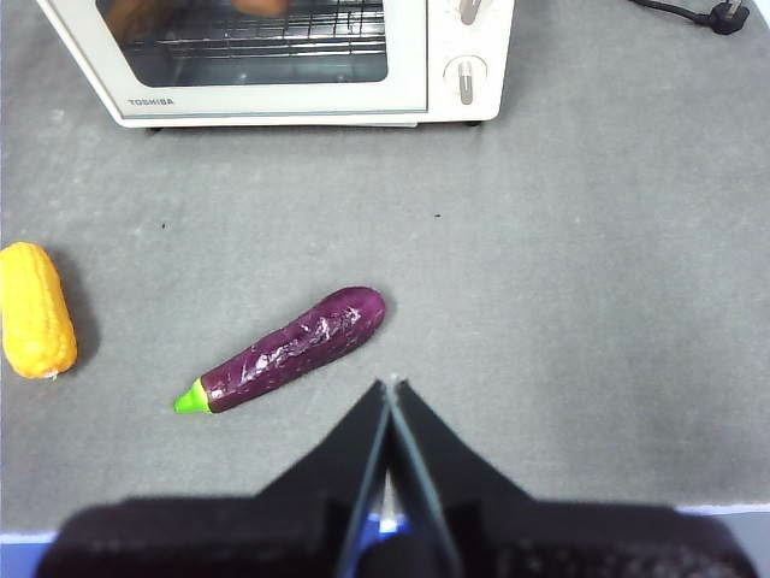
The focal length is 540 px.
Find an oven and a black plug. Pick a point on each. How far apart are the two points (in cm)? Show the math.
Oven: at (166, 63), depth ~ 46.4 cm
Black plug: at (728, 17), depth ~ 57.4 cm
Offset across the image ~ 55.6 cm
Depth offset = 57.4 - 46.4 = 11.0 cm
Straight-line distance = sqrt(offset across the image**2 + depth offset**2) = sqrt(55.6**2 + 11.0**2) = 56.7 cm
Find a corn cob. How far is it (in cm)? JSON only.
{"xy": [39, 334], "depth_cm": 39.1}
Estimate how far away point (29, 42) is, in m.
0.629
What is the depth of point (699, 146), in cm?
51.0
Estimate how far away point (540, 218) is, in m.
0.477
